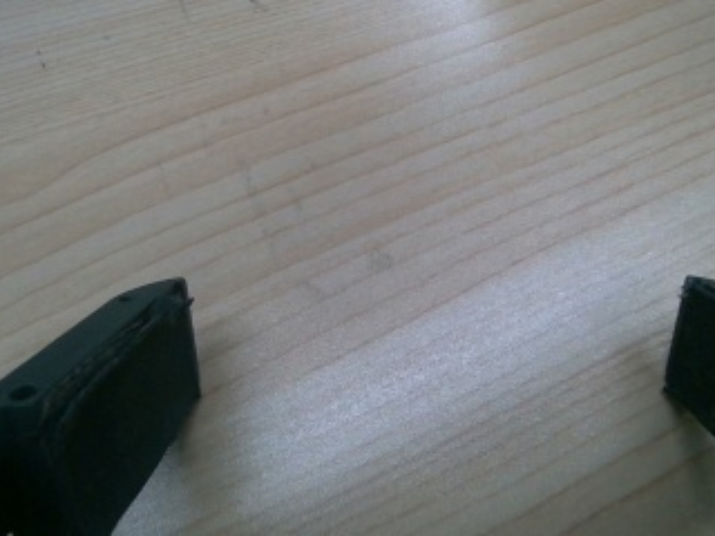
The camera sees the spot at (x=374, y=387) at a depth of 0.097 m.
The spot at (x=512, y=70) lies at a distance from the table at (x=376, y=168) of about 0.051 m.
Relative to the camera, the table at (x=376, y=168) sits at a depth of 0.120 m.
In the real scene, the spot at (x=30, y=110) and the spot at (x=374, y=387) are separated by 0.120 m, point to point.
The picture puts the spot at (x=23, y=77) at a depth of 0.141 m.
